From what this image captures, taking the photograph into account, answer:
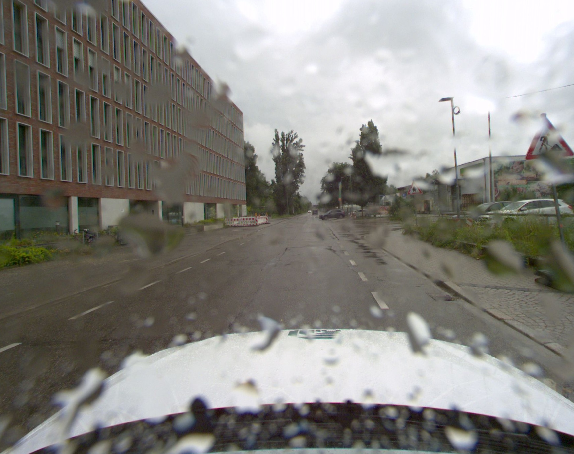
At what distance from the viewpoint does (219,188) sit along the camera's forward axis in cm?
4981

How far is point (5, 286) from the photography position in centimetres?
890

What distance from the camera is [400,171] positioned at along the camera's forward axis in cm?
1718

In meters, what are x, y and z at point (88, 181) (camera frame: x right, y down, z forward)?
(-13.78, -3.18, 23.46)

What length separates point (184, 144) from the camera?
125ft

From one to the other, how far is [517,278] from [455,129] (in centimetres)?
1022

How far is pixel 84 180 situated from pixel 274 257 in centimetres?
1838

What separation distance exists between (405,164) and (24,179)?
2108 centimetres

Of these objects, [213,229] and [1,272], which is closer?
[1,272]

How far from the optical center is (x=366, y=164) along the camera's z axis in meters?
46.9

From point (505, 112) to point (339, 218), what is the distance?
49.1 meters

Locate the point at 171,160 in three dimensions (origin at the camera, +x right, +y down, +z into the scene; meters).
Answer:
(-12.21, -7.14, 35.06)

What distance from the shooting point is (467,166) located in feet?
166

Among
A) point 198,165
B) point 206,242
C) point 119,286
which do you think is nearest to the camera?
point 119,286

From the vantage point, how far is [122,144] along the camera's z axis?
2711 centimetres

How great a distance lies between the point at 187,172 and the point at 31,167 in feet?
66.5

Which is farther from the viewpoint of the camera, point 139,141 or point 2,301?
point 139,141

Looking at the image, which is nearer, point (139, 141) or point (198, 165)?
point (139, 141)

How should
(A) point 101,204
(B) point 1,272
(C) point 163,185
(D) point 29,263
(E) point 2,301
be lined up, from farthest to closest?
1. (C) point 163,185
2. (A) point 101,204
3. (D) point 29,263
4. (B) point 1,272
5. (E) point 2,301

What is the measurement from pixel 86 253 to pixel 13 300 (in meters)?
9.21

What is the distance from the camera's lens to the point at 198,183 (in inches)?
1653

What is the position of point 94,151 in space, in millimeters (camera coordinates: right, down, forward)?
(-13952, -5531, 24402)

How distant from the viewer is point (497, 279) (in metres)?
6.27
